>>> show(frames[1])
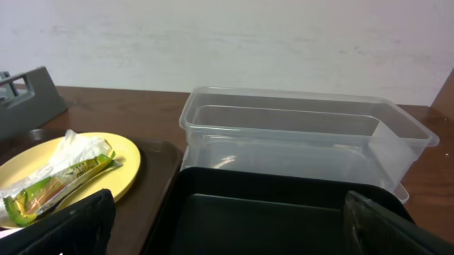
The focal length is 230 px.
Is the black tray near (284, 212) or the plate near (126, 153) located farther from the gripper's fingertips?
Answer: the plate
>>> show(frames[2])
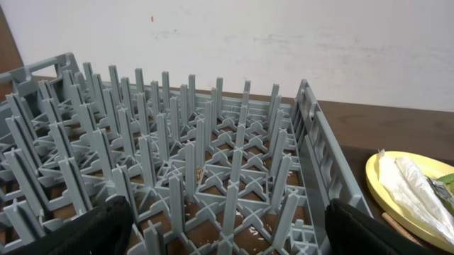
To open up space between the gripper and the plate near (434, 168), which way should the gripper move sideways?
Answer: left
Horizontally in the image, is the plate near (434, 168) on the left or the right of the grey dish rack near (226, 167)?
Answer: right
